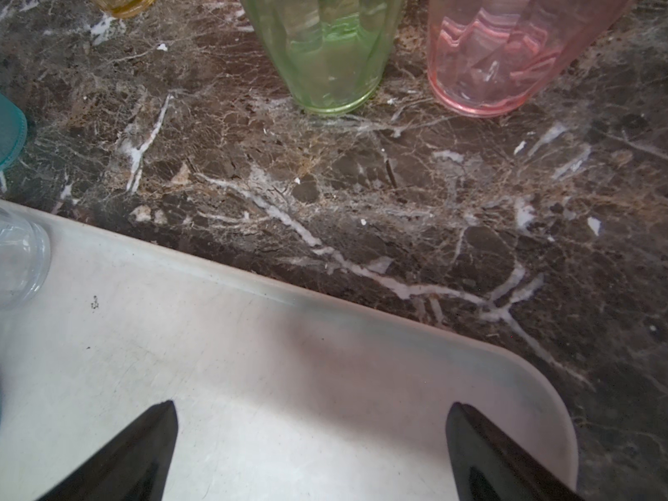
Which is the far one, point (x=155, y=87) or point (x=302, y=93)?

point (x=155, y=87)

What's the as-the-crow-flies distance from point (x=2, y=80) to point (x=326, y=262)?

0.313 metres

Is point (x=119, y=181) less than 0.07 metres away from where the picture was taken?

no

What's the camera's distance to point (x=493, y=102)?

0.152 metres

Camera distance of point (x=326, y=262)?

0.158 metres

Depth estimate for point (x=2, y=80), please.

0.216 metres

Checking: how far is point (x=55, y=16) from my camera right now?

0.224 metres

What's the 3D distance point (x=155, y=87) to point (x=493, y=102)?

0.218 metres

